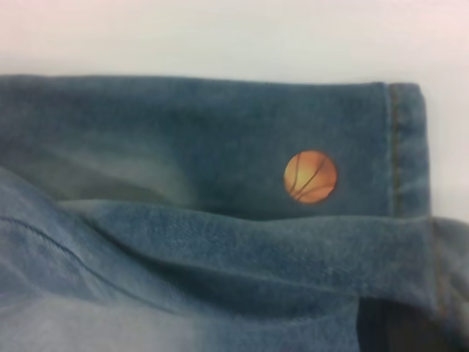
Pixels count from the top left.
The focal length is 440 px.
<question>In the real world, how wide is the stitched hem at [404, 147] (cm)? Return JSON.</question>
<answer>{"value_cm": 1.9}</answer>
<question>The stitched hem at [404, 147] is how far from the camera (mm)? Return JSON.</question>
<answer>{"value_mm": 245}</answer>
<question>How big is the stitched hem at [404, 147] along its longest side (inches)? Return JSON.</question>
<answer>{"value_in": 2.9}</answer>
